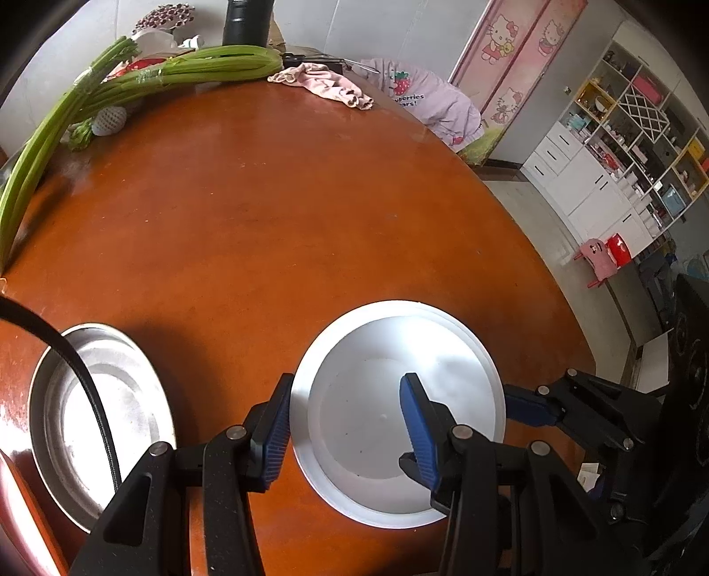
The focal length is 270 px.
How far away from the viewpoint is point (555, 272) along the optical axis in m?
1.672

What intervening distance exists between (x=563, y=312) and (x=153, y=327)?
407mm

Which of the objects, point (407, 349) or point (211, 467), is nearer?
point (211, 467)

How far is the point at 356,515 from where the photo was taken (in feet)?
0.294

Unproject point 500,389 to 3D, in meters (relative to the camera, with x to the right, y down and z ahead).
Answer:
(0.079, 0.042, 0.124)

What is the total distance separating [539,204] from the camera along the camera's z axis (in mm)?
2127

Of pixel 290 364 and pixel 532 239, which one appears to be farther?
pixel 532 239

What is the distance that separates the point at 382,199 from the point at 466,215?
0.106 metres

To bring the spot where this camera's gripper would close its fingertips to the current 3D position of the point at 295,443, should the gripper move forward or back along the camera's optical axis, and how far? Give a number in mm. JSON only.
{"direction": "back", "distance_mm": 34}

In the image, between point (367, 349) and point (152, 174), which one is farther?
point (152, 174)

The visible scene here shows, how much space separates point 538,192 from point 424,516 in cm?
327.1

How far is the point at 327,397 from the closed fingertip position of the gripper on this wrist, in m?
0.017

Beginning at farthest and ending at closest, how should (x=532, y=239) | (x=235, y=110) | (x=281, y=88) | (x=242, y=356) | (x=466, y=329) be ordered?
1. (x=532, y=239)
2. (x=281, y=88)
3. (x=235, y=110)
4. (x=242, y=356)
5. (x=466, y=329)

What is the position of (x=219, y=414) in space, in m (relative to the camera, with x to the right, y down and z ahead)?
(-0.078, 0.062, 0.138)

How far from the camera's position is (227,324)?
163 millimetres

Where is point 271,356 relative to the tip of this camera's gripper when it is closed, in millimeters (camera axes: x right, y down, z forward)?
(-49, -6, 31)

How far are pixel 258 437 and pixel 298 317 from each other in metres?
0.109

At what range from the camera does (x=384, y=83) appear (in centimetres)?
78.2

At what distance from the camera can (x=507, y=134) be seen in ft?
5.422

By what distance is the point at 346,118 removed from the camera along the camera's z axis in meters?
0.323

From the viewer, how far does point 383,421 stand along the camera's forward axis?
0.142 metres

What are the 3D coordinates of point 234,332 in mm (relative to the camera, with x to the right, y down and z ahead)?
(-75, 15, 162)

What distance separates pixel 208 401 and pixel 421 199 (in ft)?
0.882

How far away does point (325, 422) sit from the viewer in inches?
5.20

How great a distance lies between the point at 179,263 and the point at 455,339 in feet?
0.631

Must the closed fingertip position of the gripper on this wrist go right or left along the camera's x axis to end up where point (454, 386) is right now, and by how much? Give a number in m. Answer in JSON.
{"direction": "right", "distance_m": 0.058}

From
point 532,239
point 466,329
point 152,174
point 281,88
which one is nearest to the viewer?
point 466,329
